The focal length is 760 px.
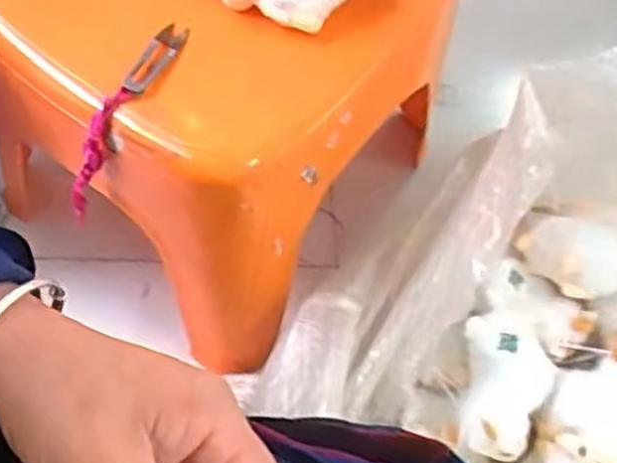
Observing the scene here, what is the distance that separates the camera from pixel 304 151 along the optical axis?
0.596m

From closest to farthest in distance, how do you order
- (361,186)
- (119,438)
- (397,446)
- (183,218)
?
(119,438)
(397,446)
(183,218)
(361,186)

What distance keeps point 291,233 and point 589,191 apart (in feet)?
0.860

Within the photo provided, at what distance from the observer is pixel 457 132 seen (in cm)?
103.9

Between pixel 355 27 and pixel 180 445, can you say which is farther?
pixel 355 27

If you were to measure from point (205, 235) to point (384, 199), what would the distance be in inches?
13.57

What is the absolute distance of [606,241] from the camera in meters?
0.743

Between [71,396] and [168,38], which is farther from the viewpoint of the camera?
[168,38]

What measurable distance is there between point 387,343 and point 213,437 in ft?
1.320

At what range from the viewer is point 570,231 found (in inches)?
29.46

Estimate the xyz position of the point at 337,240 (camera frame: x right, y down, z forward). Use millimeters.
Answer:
(31, 9, 903)

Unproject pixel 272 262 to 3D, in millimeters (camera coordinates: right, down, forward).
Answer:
(-33, 26, 673)

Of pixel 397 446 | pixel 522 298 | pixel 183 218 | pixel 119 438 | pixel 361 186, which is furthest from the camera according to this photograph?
pixel 361 186

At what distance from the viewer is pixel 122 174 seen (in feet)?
1.936

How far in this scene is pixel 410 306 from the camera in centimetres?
66.9

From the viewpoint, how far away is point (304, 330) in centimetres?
68.3

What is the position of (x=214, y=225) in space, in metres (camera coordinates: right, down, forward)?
(-0.074, -0.005, 0.592)

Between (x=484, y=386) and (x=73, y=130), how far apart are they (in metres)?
0.425

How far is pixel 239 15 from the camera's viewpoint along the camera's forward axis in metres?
0.644

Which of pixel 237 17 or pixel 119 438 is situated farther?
pixel 237 17

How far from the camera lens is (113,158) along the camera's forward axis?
58.4 cm

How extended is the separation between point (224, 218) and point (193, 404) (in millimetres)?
311

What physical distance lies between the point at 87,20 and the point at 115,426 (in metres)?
0.522
